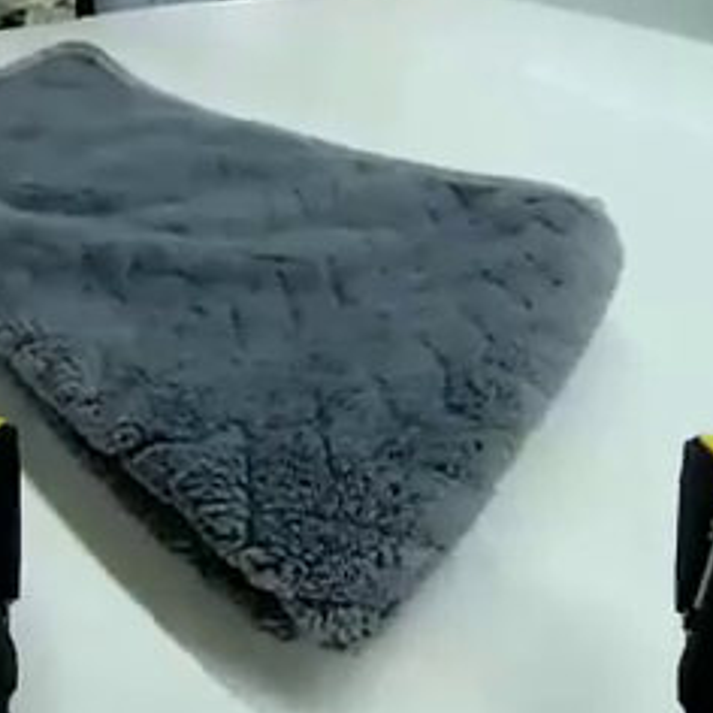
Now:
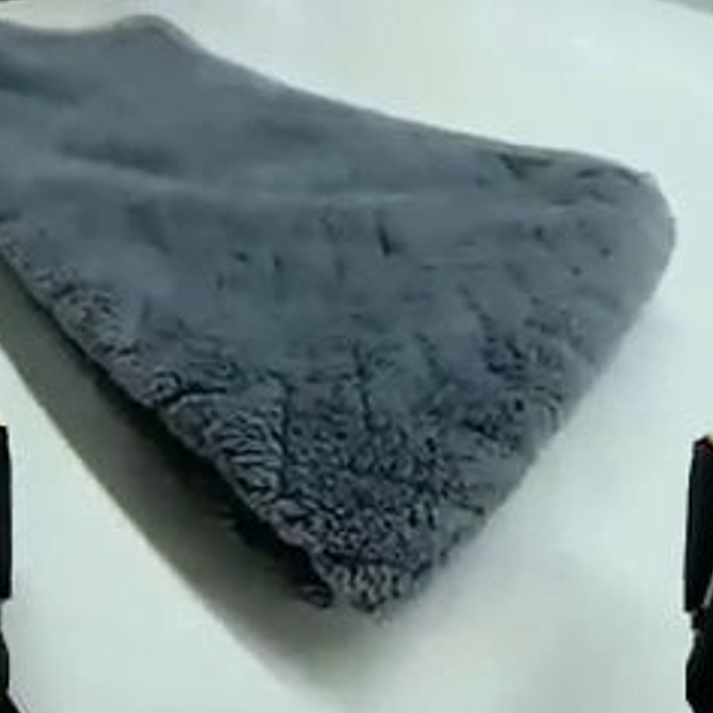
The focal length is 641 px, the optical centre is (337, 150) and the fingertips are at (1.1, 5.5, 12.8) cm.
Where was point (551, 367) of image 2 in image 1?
[510, 406]
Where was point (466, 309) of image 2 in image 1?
[423, 347]
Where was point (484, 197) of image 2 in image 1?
[435, 229]
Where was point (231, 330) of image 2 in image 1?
[191, 377]
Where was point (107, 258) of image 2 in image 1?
[65, 306]
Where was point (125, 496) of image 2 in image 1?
[94, 545]
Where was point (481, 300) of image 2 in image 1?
[437, 337]
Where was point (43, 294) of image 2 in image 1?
[3, 345]
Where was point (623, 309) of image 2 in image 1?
[577, 340]
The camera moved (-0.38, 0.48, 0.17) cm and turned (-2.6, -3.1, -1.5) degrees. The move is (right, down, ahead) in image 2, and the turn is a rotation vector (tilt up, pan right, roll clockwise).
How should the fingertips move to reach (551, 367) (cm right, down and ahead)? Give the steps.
In image 1: (510, 406)
Lens distortion: too large to triangulate
Depth: about 13.1 cm
Right of the camera: about 4.8 cm
Down from the camera: about 4.8 cm
From the fingertips = (right, down, depth) - fingertips = (4.8, 4.8, 13.1) - (1.1, 5.5, 12.8) = (3.7, -0.7, 0.3) cm
Between the fingers? maybe
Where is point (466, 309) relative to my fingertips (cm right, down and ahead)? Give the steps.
In image 1: (423, 347)
Lens distortion: too large to triangulate
Depth: about 14.3 cm
Right of the camera: about 3.0 cm
Down from the camera: about 3.7 cm
From the fingertips = (right, down, depth) - fingertips = (3.0, 3.7, 14.3) - (1.1, 5.5, 12.8) = (1.9, -1.8, 1.5) cm
Between the fingers? no
